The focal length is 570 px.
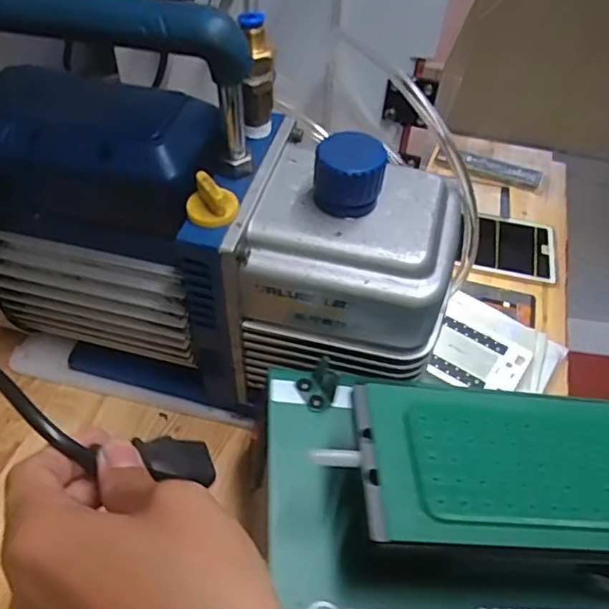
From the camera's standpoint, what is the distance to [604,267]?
196.8cm

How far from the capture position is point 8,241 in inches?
13.41

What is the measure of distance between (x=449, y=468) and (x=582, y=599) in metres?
0.092

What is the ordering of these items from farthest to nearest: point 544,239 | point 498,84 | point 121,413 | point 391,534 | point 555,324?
point 498,84 > point 544,239 > point 555,324 > point 121,413 > point 391,534

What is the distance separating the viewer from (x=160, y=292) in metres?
0.332

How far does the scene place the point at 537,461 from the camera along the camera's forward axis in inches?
10.21

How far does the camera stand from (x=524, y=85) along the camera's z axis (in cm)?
176.5

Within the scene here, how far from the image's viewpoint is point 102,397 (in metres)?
0.403

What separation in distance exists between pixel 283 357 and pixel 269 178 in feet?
0.338

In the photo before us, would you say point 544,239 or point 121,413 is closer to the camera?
point 121,413

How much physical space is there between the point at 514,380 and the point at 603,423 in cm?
51.8

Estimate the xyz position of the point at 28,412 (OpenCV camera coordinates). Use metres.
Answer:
(-0.113, 0.044, 0.226)

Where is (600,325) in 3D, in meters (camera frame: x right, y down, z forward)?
(0.623, 0.047, 1.243)

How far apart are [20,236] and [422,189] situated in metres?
0.237

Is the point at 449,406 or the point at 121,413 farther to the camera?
the point at 121,413

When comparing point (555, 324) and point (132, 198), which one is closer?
point (132, 198)

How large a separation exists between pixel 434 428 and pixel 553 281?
75.8cm

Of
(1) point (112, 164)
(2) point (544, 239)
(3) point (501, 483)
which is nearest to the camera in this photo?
(3) point (501, 483)

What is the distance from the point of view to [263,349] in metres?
0.340

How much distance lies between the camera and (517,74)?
1.694m

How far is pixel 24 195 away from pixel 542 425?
300 millimetres

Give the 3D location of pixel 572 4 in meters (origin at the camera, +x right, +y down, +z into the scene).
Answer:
(0.617, -0.689, 1.417)

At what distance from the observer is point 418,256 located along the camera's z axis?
0.292m
